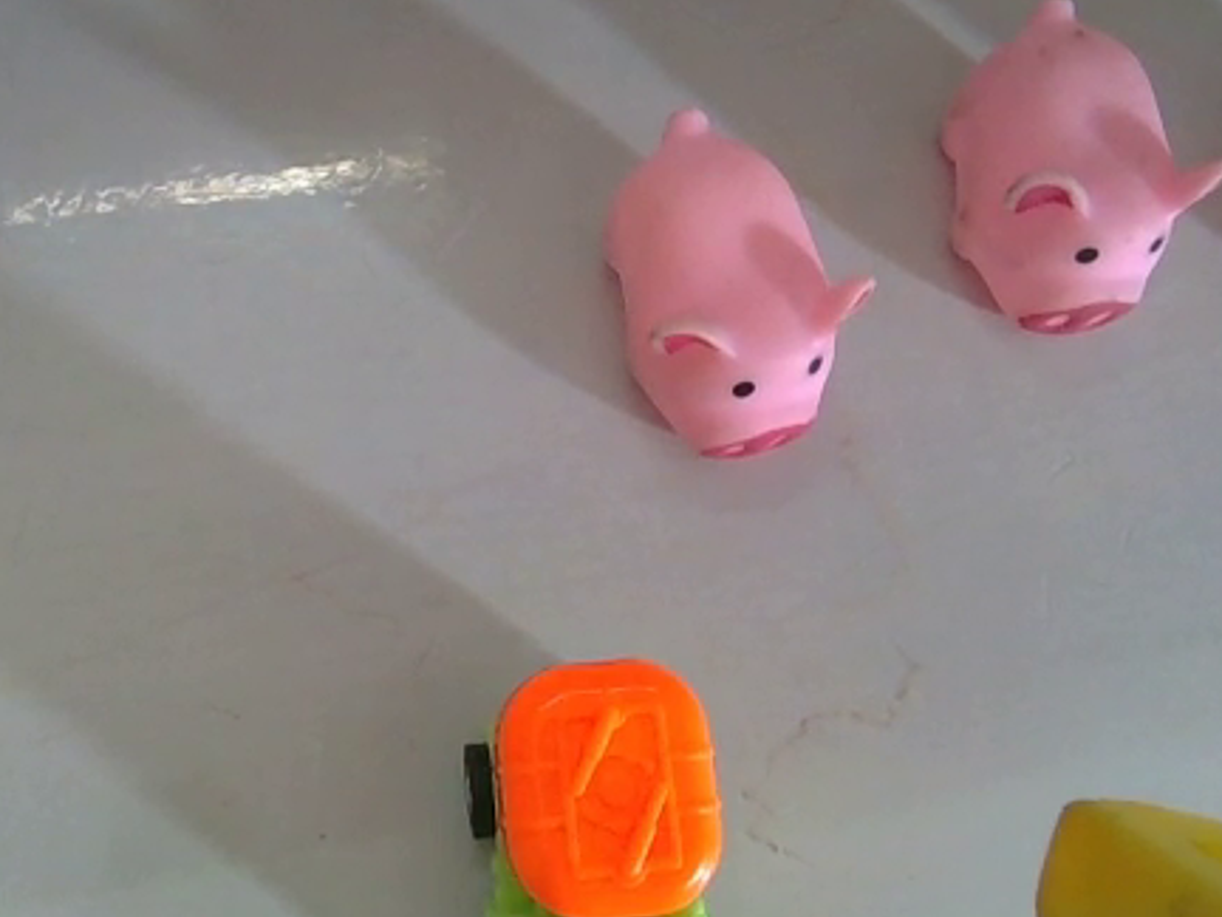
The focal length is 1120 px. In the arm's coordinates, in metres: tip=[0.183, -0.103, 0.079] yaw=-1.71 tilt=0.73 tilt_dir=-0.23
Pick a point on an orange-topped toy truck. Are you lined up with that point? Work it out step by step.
Orange-topped toy truck: pixel (595, 796)
Going straight down, the gripper lands at: (457, 825)
Error right in the picture ~ 0.015 m
Error up in the picture ~ 0.004 m
Picture right, in the arm's axes = (cos(yaw), sin(yaw)) = (cos(-1.71), sin(-1.71)) = (-0.139, -0.990)
Picture up, in the arm's axes = (-sin(yaw), cos(yaw)) = (0.990, -0.139)
Move = error right * picture right + error up * picture up = 0.015 * (-0.139, -0.990) + 0.004 * (0.990, -0.139) = (0.002, -0.015) m
Target = tip + move = (0.183, -0.103) + (0.002, -0.015) = (0.185, -0.118) m
Distance to move = sqrt(0.002**2 + (-0.015)**2) = 0.015 m
Lined up (within 0.02 m)? 0.015 < 0.02, so yes
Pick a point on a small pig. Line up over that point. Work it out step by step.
Small pig: pixel (1073, 193)
Going straight down, the gripper lands at: (457, 825)
Error right in the picture ~ 0.087 m
Error up in the picture ~ 0.085 m
Picture right, in the arm's axes = (cos(yaw), sin(yaw)) = (cos(-1.71), sin(-1.71)) = (-0.139, -0.990)
Picture up, in the arm's axes = (-sin(yaw), cos(yaw)) = (0.990, -0.139)
Move = error right * picture right + error up * picture up = 0.087 * (-0.139, -0.990) + 0.085 * (0.990, -0.139) = (0.072, -0.098) m
Target = tip + move = (0.183, -0.103) + (0.072, -0.098) = (0.255, -0.201) m
Distance to move = sqrt(0.072**2 + (-0.098)**2) = 0.122 m
Lined up before moving (within 0.02 m)? 0.122 >= 0.02, so no
